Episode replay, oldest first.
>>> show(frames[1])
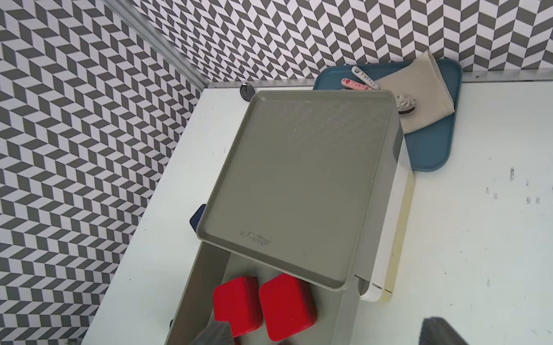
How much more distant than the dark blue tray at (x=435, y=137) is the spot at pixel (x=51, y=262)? Approximately 22.4 centimetres.
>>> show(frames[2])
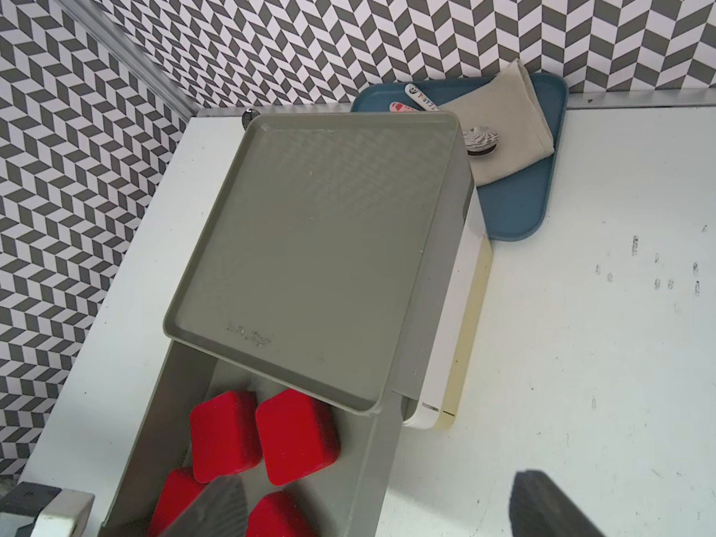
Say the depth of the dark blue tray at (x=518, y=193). Approximately 45.4 centimetres.
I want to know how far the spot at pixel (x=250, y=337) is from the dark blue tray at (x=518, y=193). Approximately 34.5 centimetres.
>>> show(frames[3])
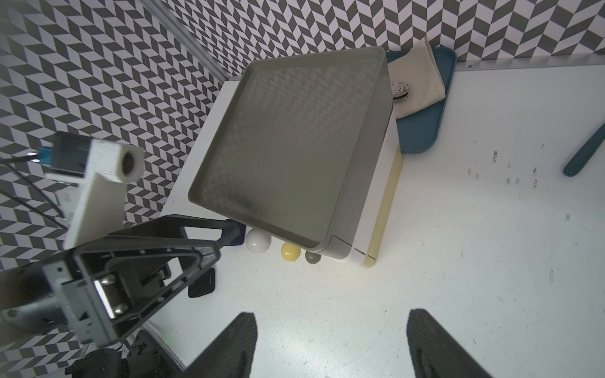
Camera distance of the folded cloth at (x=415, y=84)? Approximately 40.7 centimetres.
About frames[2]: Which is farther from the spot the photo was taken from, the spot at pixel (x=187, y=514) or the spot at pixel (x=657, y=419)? The spot at pixel (x=657, y=419).
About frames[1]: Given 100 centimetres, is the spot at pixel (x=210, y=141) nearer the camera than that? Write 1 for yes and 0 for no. 1
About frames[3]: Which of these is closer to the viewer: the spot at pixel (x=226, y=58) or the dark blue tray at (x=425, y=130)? The dark blue tray at (x=425, y=130).
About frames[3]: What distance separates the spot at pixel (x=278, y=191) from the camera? Approximately 20.6 centimetres.
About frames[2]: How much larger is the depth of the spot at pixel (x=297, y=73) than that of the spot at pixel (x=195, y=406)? Approximately 28.6 centimetres.
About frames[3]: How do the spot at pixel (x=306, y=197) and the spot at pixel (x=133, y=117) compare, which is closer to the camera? The spot at pixel (x=306, y=197).
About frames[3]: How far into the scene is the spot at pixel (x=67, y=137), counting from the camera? Approximately 16.3 centimetres.
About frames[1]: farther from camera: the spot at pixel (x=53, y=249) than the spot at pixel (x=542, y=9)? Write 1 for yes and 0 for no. 1
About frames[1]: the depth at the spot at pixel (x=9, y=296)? Approximately 62.4 centimetres.
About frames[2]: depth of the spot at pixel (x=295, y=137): Approximately 30.9 centimetres.
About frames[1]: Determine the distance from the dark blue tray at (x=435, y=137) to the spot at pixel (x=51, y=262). Approximately 83.6 centimetres.
